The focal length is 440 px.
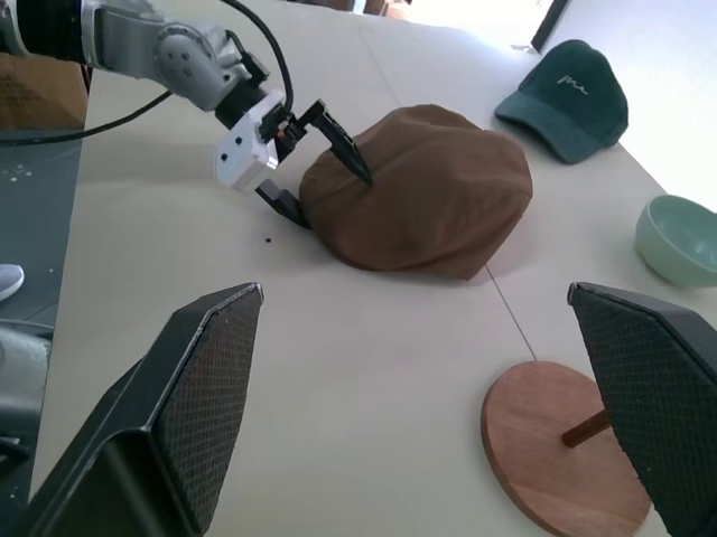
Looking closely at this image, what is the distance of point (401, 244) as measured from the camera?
1.326 feet

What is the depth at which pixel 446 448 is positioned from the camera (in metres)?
0.338

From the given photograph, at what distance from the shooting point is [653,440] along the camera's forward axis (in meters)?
0.074

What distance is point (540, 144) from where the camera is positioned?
0.691m

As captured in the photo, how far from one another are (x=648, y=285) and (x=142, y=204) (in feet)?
1.871

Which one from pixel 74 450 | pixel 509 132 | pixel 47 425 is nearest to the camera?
pixel 74 450

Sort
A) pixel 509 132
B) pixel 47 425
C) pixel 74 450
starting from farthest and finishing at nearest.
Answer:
1. pixel 509 132
2. pixel 47 425
3. pixel 74 450

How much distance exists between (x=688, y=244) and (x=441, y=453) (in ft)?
1.481

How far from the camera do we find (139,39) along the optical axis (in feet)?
1.095

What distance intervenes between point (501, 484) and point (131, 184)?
416mm

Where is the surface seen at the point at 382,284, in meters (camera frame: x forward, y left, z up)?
(0.426, -0.029, -0.017)

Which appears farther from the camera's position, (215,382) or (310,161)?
(310,161)

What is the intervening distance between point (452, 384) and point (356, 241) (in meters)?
0.152

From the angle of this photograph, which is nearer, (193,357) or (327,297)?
(193,357)

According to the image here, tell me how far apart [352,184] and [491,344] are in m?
0.200

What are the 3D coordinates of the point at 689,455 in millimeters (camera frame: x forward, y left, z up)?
(66, -51, -29)

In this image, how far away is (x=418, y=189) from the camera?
40.3cm

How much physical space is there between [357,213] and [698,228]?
45.3 centimetres

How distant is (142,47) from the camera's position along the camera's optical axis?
33.8 cm

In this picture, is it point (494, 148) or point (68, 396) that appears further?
point (494, 148)

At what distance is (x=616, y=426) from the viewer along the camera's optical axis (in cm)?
8.5

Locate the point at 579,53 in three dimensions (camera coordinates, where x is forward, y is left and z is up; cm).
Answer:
(67.1, -34.9, 33.0)

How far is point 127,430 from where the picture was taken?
5.5cm
